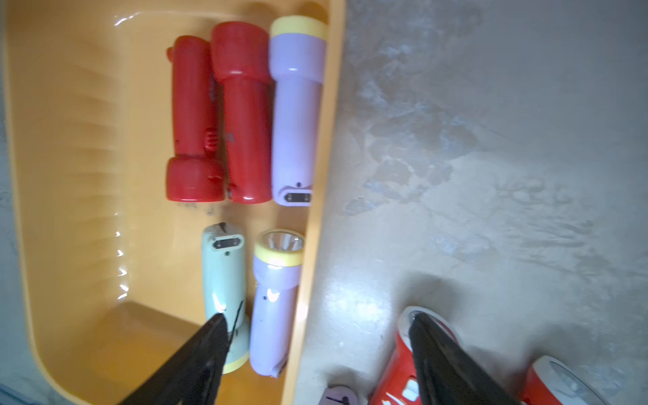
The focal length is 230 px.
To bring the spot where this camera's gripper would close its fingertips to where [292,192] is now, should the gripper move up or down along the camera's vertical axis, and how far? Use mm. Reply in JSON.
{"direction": "up", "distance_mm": 57}

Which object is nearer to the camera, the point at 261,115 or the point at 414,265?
the point at 261,115

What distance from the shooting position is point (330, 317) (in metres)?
0.225

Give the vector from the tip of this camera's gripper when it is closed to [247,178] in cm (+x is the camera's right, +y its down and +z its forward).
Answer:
(-5.8, -6.7, 8.5)

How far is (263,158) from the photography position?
7.13 inches

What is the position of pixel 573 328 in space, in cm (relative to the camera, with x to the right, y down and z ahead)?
(20.6, 9.7, 18.4)

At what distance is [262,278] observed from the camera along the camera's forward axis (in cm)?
18.4

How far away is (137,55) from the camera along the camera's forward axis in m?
0.223

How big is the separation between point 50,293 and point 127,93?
189mm

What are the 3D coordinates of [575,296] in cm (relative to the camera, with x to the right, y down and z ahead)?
(20.3, 7.1, 18.0)

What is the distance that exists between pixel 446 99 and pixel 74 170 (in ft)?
1.100

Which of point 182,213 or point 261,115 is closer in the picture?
point 261,115

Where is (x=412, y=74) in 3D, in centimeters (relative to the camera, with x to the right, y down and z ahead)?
(7.3, -9.3, 18.0)

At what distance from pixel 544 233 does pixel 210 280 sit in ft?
0.902

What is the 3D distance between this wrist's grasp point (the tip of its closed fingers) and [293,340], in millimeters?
79

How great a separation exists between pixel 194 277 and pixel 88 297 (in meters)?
0.104

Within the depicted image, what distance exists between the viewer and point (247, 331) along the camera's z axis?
0.212 m

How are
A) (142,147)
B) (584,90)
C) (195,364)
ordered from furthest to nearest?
(142,147) > (584,90) > (195,364)

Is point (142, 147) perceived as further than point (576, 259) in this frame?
Yes

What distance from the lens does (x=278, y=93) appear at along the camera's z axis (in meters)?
0.169

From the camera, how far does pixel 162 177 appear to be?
0.783 feet

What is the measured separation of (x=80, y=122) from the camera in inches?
8.44

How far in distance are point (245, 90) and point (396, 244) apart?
0.170 m

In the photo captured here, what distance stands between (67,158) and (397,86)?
29.9 cm

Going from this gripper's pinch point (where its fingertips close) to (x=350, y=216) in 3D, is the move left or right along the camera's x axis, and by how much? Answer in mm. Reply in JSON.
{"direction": "right", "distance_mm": 26}

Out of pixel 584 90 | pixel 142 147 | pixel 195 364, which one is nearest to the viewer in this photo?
pixel 195 364

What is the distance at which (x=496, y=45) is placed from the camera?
16.7cm
